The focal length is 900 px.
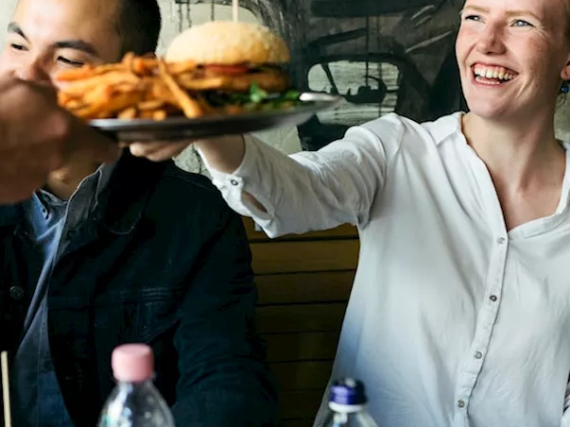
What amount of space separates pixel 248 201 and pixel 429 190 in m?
0.49

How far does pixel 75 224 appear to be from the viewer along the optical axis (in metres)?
1.65

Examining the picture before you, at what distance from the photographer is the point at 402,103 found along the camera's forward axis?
7.62ft

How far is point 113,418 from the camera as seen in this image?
3.55 feet

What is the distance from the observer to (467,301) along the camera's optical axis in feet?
6.03

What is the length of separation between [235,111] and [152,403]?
378mm

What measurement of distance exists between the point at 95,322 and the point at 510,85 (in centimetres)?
95

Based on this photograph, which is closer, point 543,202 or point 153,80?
point 153,80

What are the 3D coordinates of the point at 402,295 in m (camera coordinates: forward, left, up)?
(1.85, -0.24, -0.17)

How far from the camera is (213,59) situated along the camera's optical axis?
3.90 ft

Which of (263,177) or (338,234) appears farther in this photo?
(338,234)

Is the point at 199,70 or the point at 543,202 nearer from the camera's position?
the point at 199,70

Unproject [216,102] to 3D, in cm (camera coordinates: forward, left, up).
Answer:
(112, 9, 14)

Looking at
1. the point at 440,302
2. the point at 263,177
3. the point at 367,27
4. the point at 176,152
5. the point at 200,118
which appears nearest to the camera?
the point at 200,118

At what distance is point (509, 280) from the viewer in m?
1.83

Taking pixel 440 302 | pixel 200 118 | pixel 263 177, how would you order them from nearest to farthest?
pixel 200 118 < pixel 263 177 < pixel 440 302

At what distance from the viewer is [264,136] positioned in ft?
7.49

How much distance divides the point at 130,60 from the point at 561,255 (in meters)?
1.10

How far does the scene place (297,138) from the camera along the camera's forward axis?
7.57 feet

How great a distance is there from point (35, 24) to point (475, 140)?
3.09 ft

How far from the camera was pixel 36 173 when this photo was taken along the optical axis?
1012mm

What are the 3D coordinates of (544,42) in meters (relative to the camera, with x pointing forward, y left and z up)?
(1.86, -0.52, 0.35)

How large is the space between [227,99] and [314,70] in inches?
45.9
